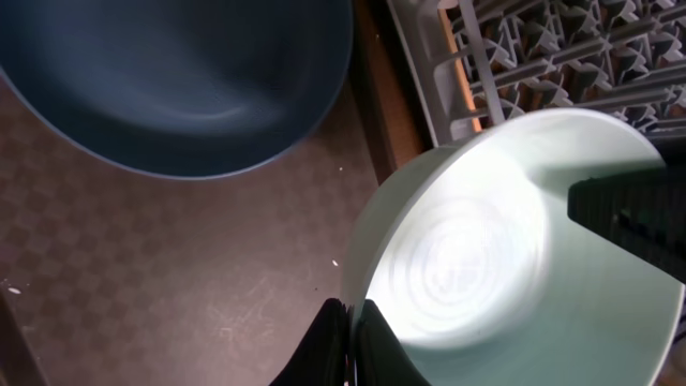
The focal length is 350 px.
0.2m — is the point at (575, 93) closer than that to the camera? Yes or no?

no

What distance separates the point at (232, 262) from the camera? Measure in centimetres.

26.7

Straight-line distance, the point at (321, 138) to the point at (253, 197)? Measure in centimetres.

7.0

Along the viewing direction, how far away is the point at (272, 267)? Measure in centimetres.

27.7

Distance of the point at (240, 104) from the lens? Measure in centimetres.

25.8

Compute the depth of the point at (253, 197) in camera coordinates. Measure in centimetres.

26.8

